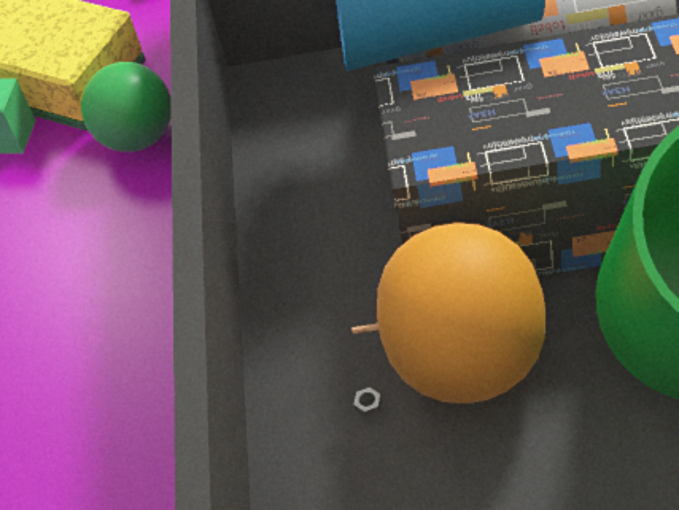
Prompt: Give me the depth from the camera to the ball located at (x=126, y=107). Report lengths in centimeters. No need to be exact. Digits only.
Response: 59

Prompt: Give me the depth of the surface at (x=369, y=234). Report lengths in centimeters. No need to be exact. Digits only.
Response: 56

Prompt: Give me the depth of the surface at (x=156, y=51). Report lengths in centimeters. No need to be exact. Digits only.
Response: 67

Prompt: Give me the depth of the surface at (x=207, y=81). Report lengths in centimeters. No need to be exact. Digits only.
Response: 56

